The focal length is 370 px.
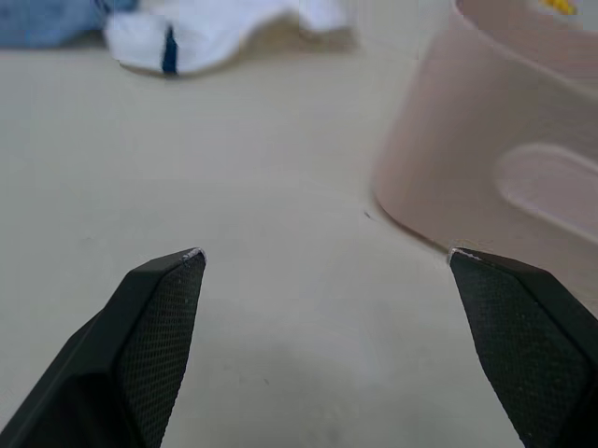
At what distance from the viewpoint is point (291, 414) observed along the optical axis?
0.119 meters

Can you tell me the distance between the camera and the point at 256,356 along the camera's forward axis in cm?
12.5

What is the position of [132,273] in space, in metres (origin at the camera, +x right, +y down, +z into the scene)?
(-0.034, 0.010, 0.074)

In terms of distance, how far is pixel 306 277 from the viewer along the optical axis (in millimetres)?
156

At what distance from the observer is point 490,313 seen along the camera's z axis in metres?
0.081

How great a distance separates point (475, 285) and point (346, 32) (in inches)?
9.45

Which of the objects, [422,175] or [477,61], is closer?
[477,61]

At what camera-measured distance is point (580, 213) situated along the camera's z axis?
0.413 ft

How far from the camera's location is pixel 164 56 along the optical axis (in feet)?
0.696

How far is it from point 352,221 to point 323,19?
6.42 inches

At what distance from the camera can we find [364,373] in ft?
0.433

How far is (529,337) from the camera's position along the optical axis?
6.7 cm

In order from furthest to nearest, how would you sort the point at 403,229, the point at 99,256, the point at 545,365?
the point at 403,229, the point at 99,256, the point at 545,365

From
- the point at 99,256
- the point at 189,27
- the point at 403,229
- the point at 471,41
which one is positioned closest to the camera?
the point at 471,41

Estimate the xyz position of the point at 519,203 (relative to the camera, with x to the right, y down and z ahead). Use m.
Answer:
(0.082, -0.007, 0.134)

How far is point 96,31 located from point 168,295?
222 mm

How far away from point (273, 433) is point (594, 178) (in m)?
0.131

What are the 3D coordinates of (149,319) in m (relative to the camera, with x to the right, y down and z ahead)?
(-0.027, 0.018, 0.066)

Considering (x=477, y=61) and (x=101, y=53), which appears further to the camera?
(x=101, y=53)

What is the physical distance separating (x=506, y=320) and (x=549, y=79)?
0.075 m

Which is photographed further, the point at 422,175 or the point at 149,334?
the point at 422,175

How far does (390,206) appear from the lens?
17.6 cm

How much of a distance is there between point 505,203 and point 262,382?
110 mm
